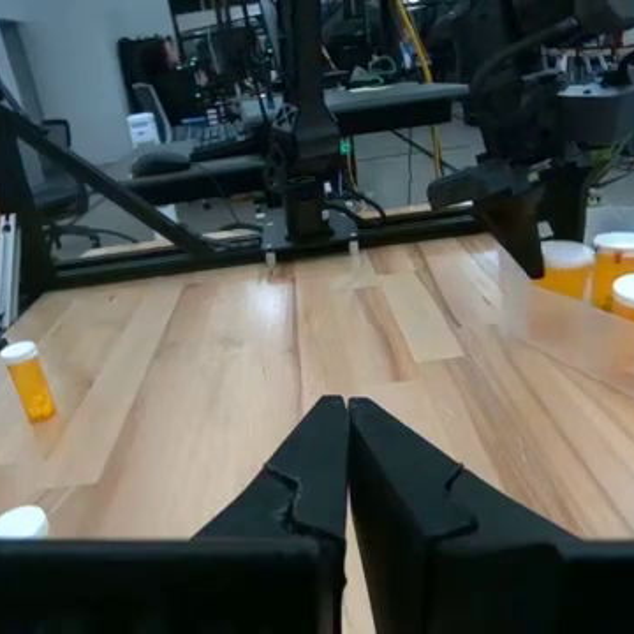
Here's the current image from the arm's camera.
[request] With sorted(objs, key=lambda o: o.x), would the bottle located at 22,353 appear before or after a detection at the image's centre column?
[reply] Before.
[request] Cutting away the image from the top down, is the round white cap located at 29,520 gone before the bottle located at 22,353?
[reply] No.
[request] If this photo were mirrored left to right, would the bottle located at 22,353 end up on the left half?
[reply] No.
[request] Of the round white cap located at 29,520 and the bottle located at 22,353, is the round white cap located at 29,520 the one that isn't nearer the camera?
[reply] No.
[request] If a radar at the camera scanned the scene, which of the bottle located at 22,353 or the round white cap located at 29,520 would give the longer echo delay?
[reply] The bottle.
